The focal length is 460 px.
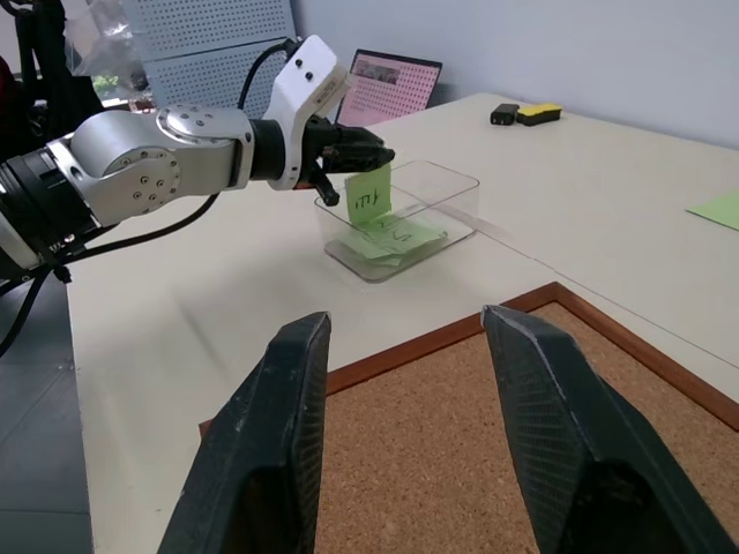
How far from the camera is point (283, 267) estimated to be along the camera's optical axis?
0.46m

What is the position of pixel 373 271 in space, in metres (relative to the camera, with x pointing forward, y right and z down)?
(0.429, 0.009, -0.006)

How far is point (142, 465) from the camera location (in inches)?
11.43

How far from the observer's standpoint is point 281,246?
494 mm

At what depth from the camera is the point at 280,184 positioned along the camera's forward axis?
382 mm

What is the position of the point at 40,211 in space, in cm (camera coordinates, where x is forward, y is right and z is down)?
(27.7, -19.8, -4.1)

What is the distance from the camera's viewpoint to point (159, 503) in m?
0.27

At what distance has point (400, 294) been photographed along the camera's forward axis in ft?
1.31

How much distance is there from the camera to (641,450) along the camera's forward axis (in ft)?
0.20

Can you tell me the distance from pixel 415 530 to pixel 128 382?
9.75 inches

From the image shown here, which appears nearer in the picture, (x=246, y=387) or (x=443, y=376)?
(x=246, y=387)

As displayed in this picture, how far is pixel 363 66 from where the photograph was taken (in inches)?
44.33

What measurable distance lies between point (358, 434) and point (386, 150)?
277mm

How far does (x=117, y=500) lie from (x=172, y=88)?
1307 mm

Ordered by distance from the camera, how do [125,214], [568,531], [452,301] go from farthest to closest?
[452,301] > [125,214] > [568,531]

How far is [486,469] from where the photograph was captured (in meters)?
0.24

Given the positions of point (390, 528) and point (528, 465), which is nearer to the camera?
point (528, 465)

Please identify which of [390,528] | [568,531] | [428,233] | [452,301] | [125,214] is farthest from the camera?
[428,233]

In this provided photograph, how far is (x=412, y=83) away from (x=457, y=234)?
64.1cm

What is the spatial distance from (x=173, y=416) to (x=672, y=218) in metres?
0.49

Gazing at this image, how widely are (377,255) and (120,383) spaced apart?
239 millimetres

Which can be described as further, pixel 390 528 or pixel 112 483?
pixel 112 483

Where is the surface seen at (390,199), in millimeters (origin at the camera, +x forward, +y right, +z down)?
(492, 29, -85)
